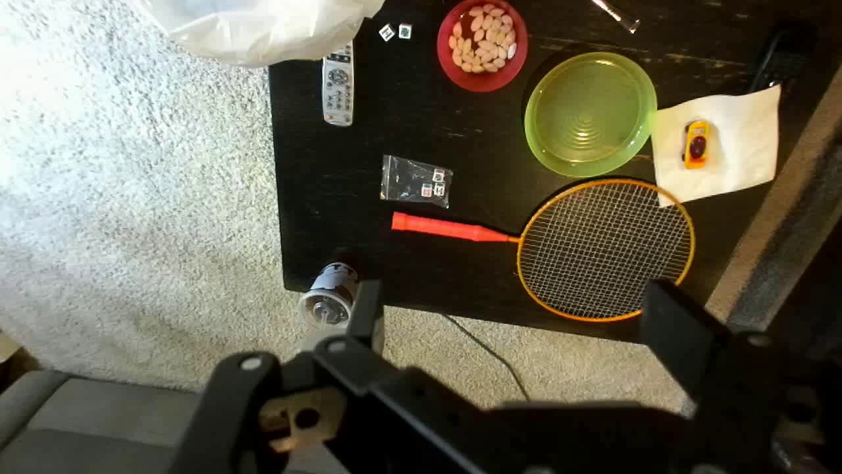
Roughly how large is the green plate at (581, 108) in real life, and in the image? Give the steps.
Real span: about 19.0 cm
Edges: (563, 61), (617, 168)
Span in the image = sqrt((617 - 563)^2 + (168 - 61)^2) = 120 px
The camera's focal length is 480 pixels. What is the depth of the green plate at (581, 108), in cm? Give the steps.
Distance from the camera = focal length * real span / span in the image = 480 * 19.0 / 120 = 76.0 cm
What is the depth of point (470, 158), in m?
0.791
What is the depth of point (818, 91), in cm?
67.9
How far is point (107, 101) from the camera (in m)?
1.221
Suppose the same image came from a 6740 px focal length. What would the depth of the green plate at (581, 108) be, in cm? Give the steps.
Distance from the camera = focal length * real span / span in the image = 6740 * 19.0 / 120 = 1067.2 cm
